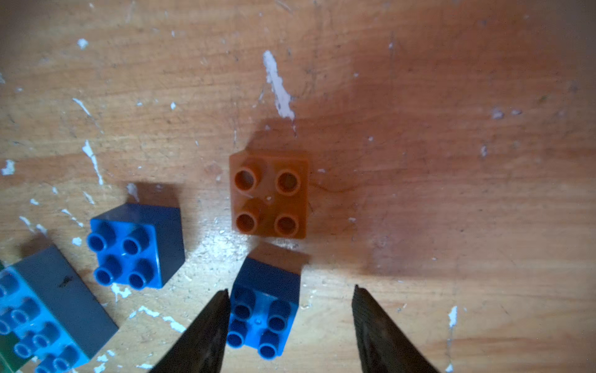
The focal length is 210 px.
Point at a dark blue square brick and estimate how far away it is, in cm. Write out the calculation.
Pixel: (135, 236)
Endpoints: (132, 204), (139, 289)
Apparent size = sqrt((139 - 132)**2 + (289 - 204)**2) = 85 px
Physical size ~ 3.9 cm
Depth = focal length * physical size / apparent size = 210 * 3.9 / 85 = 9.6 cm
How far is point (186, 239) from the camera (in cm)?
11.4
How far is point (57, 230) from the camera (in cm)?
12.1
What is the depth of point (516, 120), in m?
0.086
